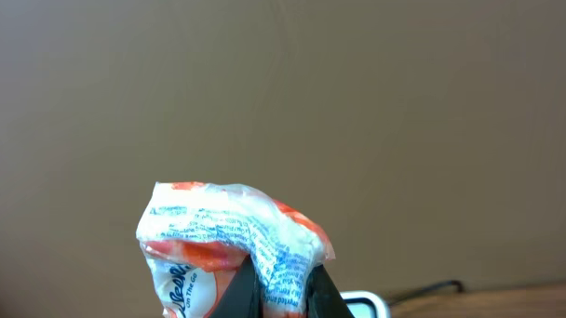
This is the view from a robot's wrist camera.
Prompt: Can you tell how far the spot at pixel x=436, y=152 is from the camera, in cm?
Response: About 30.6 centimetres

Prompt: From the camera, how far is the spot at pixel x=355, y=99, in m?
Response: About 0.302 metres

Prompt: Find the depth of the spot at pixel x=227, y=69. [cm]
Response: About 31.5 centimetres

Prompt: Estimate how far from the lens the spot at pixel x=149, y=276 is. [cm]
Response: About 49.9 centimetres

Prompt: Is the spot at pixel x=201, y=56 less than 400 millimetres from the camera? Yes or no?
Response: Yes

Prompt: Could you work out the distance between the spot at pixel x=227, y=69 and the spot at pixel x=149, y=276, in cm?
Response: About 38.0 centimetres

